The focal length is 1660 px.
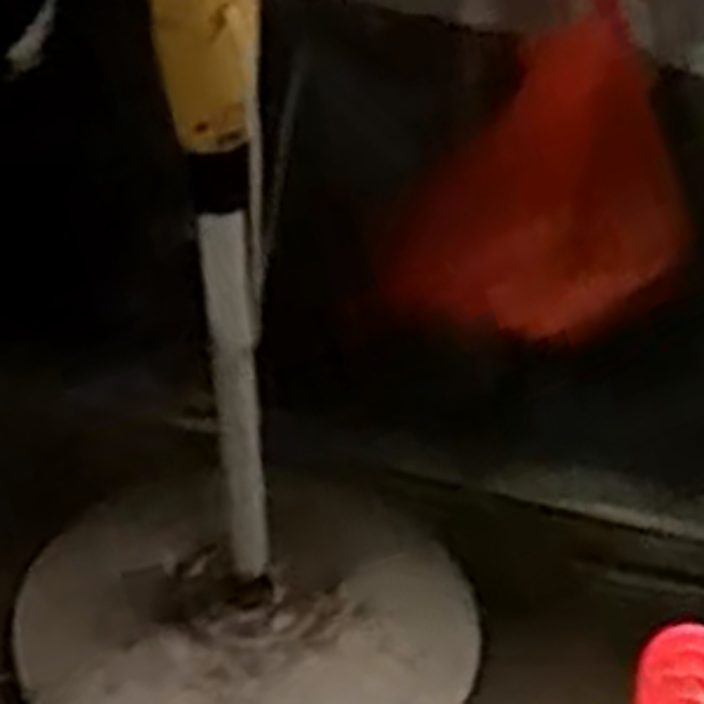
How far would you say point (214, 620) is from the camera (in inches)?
52.91

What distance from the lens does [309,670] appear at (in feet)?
4.327

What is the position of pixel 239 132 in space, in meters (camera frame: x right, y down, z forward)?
(-0.074, -0.146, 1.132)

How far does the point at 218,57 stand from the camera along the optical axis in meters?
1.082

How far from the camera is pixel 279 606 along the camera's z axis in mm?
1354

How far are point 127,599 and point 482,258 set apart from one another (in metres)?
0.406

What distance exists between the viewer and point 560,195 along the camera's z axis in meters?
1.348

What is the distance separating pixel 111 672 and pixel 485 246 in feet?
1.507

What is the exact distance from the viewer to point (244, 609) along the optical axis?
4.423 ft

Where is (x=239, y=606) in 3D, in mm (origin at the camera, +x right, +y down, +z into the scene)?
(-92, 209, 1352)

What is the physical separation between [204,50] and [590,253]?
42.9cm

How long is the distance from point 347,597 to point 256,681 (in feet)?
0.394

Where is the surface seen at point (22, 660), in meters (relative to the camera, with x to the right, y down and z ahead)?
(-0.267, 0.251, 1.347)

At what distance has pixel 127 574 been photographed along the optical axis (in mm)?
1371

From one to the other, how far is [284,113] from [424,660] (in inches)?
17.71

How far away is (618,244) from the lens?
1365mm

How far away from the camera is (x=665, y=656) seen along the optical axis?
456 mm
